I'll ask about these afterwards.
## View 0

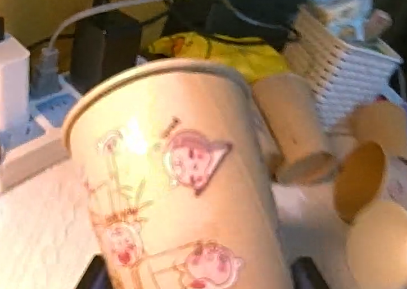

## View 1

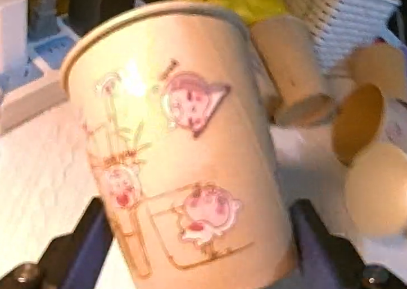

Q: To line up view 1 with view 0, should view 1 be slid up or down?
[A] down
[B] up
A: A
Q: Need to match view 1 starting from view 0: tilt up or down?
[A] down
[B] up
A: A
